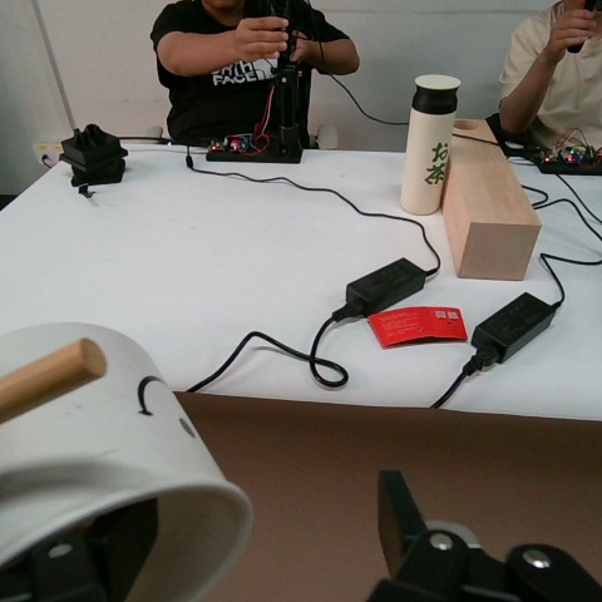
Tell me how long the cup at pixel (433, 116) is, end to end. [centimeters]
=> 21.6 cm
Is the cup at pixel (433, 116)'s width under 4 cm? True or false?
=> false
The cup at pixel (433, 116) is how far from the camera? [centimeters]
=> 73.0 cm
